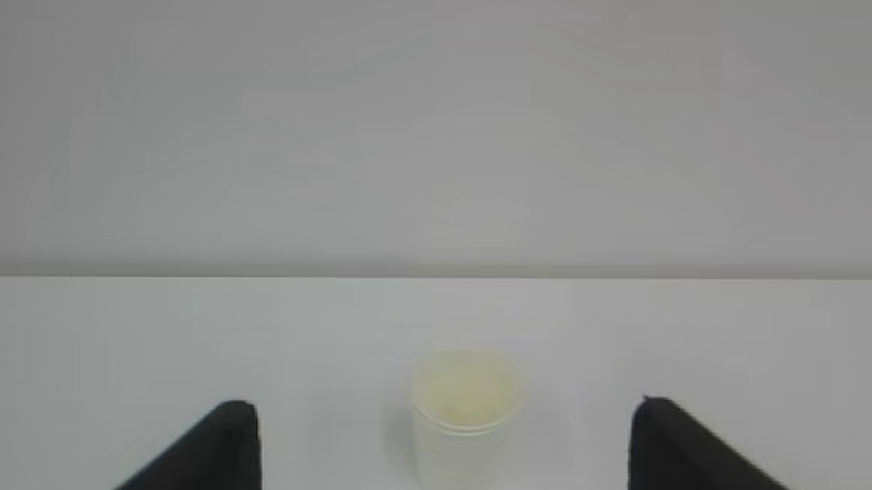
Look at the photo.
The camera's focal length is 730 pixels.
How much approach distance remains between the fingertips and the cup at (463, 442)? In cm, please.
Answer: Around 27.9 cm
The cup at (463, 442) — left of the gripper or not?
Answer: No
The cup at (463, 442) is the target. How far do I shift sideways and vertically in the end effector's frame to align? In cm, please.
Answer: 1.5 cm to the right, 19.3 cm down
